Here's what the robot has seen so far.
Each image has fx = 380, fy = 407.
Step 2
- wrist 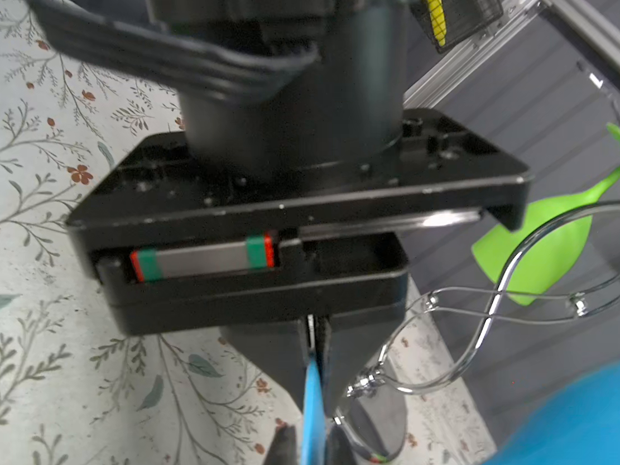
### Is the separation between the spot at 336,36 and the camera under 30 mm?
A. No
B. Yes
A. No

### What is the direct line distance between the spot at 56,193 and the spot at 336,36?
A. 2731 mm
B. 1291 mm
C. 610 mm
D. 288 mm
D. 288 mm

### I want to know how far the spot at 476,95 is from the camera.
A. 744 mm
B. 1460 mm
A. 744 mm

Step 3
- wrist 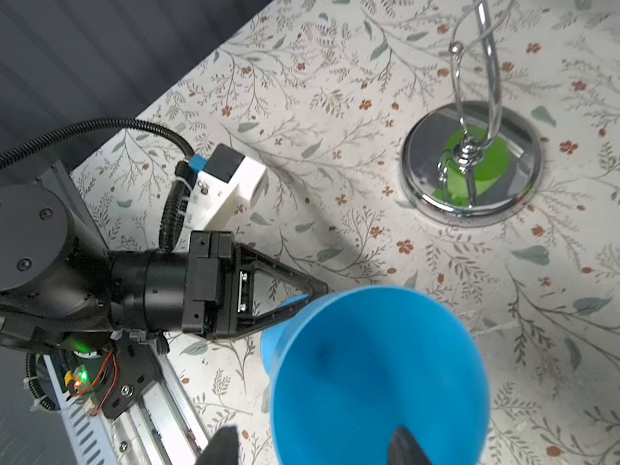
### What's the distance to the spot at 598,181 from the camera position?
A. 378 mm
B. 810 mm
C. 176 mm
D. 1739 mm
A. 378 mm

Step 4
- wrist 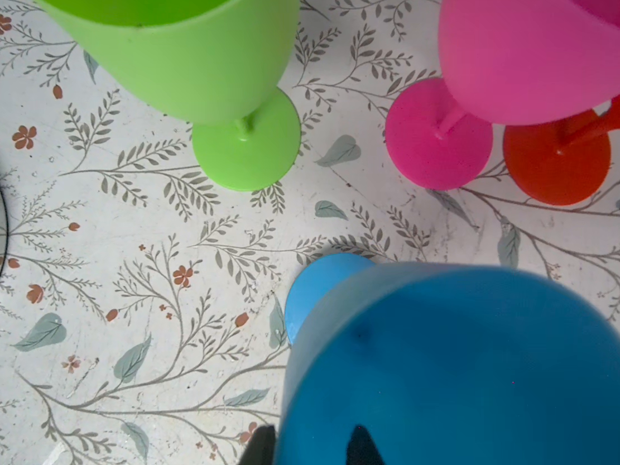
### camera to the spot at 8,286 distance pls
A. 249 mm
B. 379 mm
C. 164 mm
A. 249 mm

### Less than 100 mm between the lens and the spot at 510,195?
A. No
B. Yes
A. No

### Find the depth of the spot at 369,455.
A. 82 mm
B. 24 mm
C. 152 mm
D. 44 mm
A. 82 mm

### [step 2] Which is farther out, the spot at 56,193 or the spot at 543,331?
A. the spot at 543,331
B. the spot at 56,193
A. the spot at 543,331

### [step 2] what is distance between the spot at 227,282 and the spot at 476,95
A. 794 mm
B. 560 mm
A. 794 mm

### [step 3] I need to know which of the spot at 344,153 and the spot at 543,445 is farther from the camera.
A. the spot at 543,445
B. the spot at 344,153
B. the spot at 344,153

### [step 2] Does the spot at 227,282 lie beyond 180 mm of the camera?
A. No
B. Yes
A. No

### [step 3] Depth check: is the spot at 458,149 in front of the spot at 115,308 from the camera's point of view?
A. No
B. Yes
A. No

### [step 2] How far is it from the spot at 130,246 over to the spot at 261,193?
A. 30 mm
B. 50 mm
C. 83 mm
A. 30 mm

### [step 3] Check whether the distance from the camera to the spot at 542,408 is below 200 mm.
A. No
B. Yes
A. No

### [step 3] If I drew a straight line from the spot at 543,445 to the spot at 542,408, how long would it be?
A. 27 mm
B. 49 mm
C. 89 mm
A. 27 mm

